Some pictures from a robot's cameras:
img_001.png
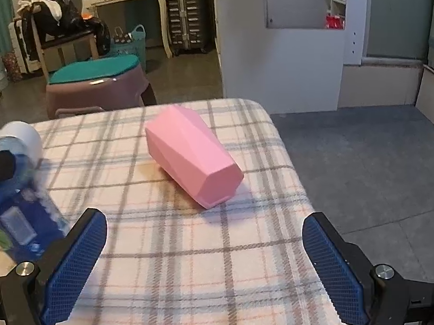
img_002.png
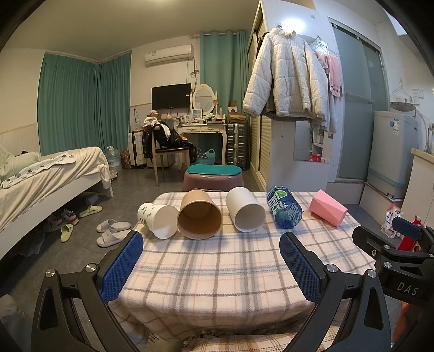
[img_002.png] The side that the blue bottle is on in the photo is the right.
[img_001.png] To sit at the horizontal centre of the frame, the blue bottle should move right.
